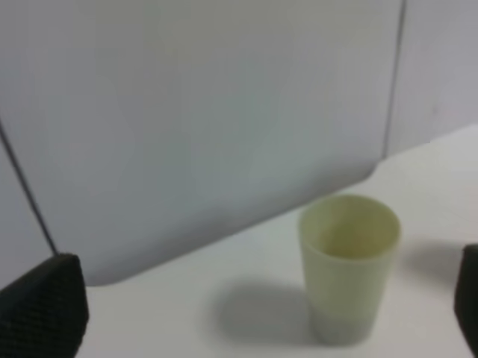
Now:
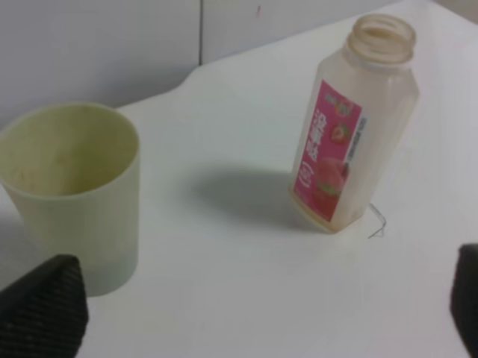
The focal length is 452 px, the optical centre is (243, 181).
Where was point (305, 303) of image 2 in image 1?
out of view
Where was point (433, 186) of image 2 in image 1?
out of view
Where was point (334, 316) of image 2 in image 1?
out of view
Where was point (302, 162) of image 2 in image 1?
out of view
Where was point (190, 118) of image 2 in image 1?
hidden
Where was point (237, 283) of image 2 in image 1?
out of view
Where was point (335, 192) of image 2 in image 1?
out of view
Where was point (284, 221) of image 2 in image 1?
out of view
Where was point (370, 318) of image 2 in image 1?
out of view
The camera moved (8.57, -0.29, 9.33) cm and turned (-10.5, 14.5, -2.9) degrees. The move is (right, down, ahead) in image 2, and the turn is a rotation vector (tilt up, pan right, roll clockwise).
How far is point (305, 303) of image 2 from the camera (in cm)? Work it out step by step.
In image 1: out of view, so can't triangulate
Depth by eye ≈ 31.6 cm
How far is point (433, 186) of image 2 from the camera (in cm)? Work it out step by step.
In image 1: out of view, so can't triangulate
Depth by eye ≈ 42.7 cm
